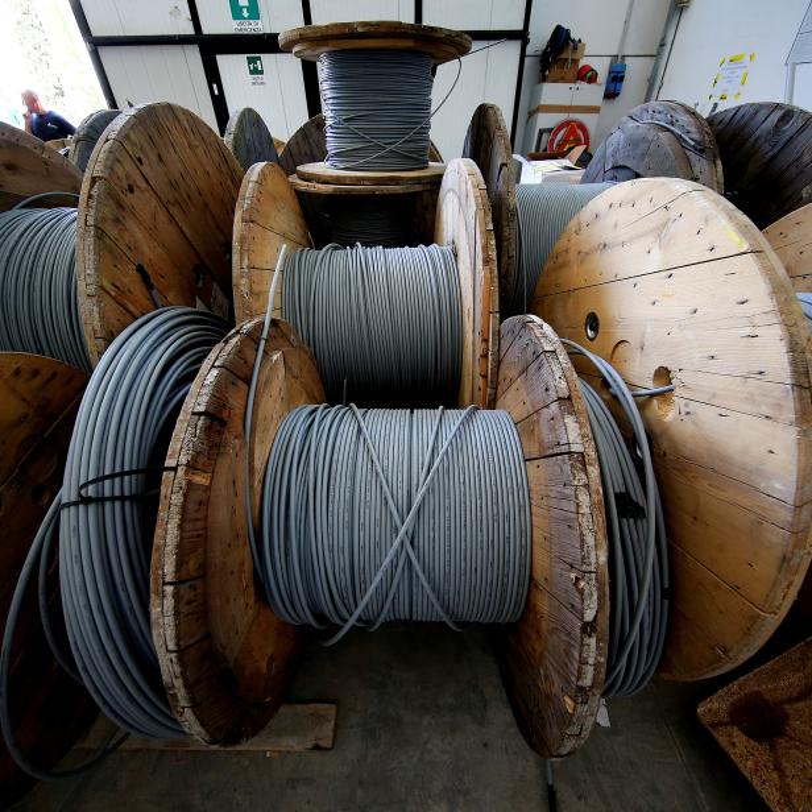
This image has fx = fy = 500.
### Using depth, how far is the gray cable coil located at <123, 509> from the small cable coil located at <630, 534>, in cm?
Straight line: 92.8 cm.

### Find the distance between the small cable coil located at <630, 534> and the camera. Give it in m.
About 0.937 m from the camera.

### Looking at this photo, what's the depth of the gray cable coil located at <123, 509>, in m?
Roughly 0.904 m from the viewpoint.

